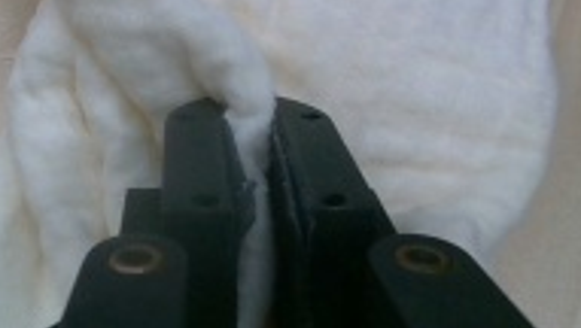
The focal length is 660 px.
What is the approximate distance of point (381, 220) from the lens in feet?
0.257

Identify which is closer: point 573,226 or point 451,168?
point 451,168

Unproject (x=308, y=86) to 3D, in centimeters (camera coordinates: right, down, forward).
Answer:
(0.2, -1.2, 10.3)

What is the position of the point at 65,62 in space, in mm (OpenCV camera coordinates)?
(-34, -15, 95)

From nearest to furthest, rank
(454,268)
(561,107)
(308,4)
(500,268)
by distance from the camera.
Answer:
1. (454,268)
2. (308,4)
3. (500,268)
4. (561,107)

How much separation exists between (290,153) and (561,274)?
79mm

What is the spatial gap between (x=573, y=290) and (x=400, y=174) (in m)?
0.056

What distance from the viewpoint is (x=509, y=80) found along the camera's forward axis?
0.113m

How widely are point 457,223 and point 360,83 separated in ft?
0.083

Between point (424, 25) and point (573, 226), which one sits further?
point (573, 226)

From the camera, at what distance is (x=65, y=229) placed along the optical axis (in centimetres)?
8.8

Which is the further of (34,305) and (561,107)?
(561,107)

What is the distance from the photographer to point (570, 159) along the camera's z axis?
153 millimetres

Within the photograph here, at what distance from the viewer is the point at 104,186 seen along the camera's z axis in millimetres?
91

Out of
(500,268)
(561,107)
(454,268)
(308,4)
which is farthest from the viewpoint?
(561,107)

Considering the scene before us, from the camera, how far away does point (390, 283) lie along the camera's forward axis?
2.73 inches

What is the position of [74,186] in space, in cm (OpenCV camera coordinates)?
(-3.1, 0.3, 9.0)

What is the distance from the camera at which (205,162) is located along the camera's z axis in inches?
3.15

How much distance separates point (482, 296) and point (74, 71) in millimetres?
63

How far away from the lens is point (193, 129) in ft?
0.282

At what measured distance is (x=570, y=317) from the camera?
137 millimetres

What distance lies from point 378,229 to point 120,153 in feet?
0.124
